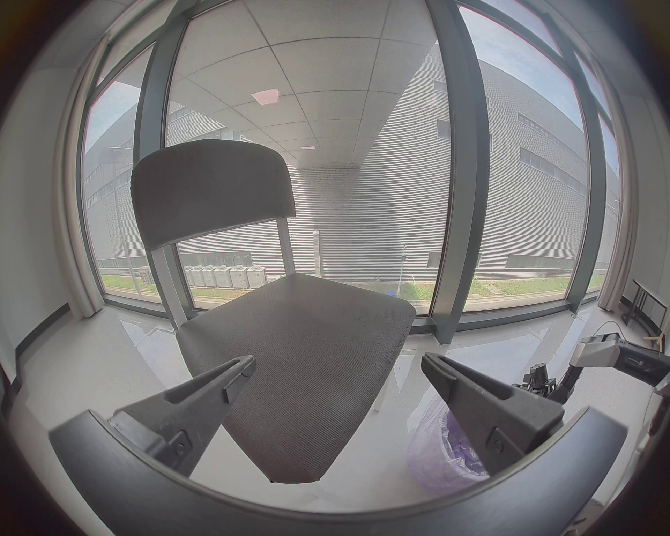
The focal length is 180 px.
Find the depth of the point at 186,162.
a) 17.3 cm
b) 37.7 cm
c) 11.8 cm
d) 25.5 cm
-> d)
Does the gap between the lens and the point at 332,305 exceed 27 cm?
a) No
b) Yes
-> b)
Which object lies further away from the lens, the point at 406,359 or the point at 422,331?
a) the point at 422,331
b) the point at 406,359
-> a)
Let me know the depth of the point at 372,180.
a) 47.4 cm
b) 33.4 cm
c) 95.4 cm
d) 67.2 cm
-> d)
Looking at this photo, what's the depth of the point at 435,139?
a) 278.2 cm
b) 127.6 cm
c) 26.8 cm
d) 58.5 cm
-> d)
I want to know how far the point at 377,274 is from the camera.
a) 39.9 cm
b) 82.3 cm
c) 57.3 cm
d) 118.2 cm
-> b)
